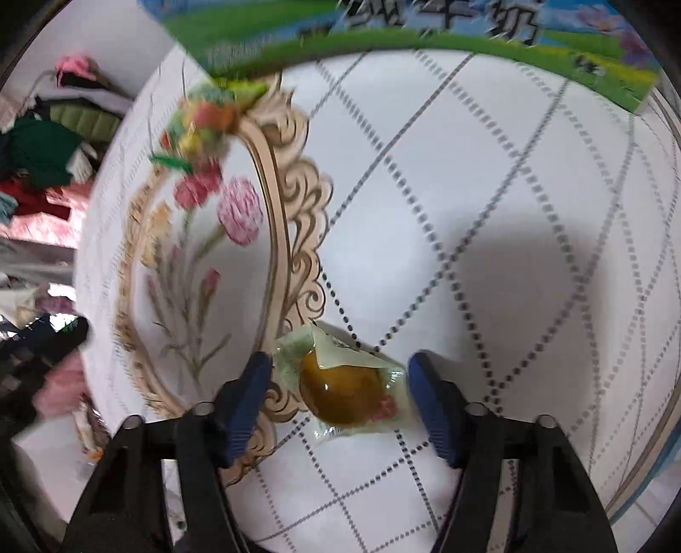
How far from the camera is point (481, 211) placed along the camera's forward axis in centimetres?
9.4

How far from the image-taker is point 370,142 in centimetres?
10.9

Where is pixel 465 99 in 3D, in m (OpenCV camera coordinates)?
(0.063, -0.092, 0.094)

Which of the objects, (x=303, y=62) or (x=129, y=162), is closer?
(x=303, y=62)

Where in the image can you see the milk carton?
(383, 38)

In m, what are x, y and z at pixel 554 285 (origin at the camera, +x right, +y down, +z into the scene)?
(0.090, -0.001, 0.083)

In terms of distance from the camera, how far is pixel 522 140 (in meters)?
0.085

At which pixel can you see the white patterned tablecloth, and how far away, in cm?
(468, 212), 9.6 cm

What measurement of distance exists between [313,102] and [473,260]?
0.383 feet

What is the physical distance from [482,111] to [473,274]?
0.263 feet

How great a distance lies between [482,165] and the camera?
93 mm

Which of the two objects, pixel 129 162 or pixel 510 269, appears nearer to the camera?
pixel 510 269

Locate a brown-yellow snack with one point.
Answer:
(349,391)

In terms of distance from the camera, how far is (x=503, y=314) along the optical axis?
9.1cm

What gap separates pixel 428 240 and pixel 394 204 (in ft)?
0.068

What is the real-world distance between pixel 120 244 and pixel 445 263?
0.825 ft

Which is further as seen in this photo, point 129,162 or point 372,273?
point 129,162

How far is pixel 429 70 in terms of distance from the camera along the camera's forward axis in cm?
9.9

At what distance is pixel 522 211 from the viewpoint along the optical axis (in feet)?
0.286

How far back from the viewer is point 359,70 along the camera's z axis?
0.113 meters
